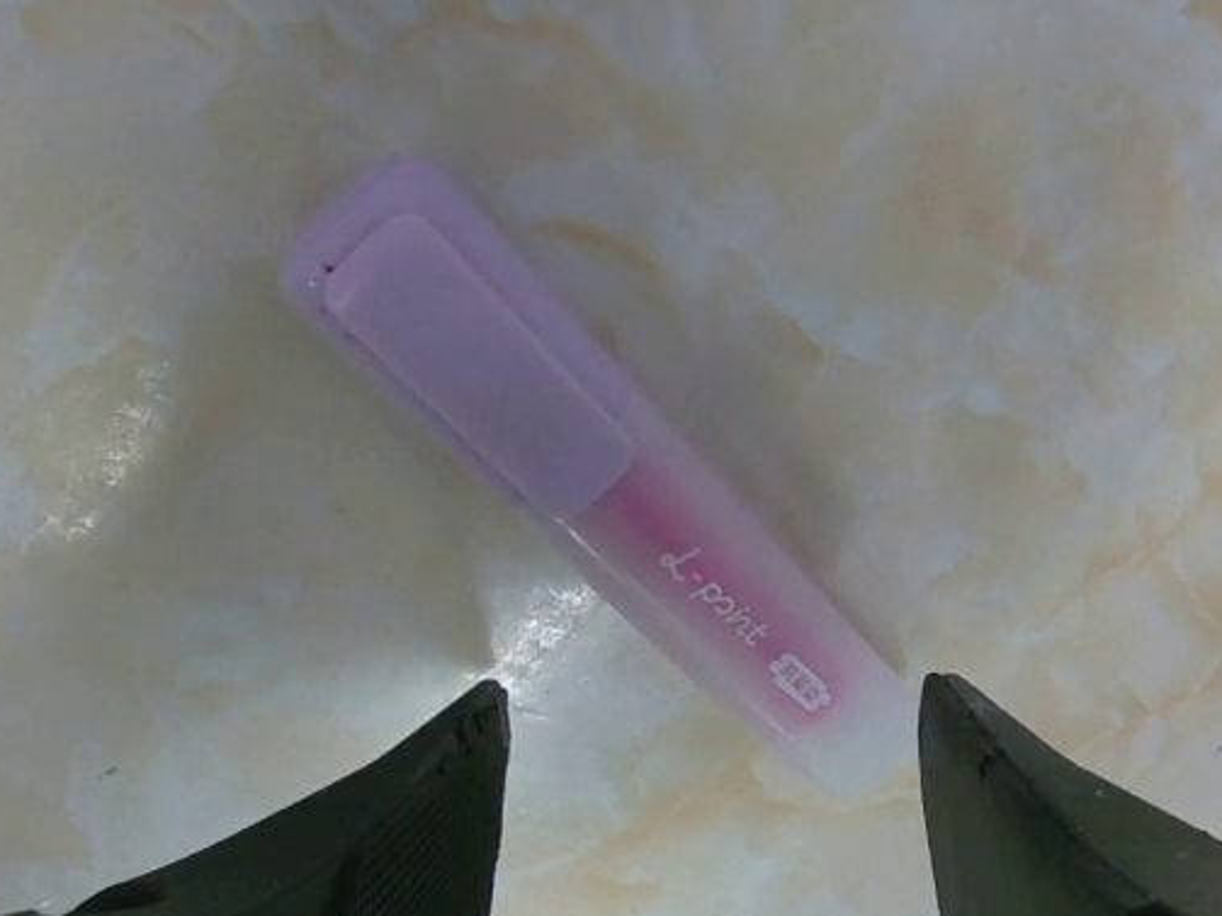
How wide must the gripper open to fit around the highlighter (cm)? 2.2 cm
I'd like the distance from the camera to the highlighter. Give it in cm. 11.7 cm
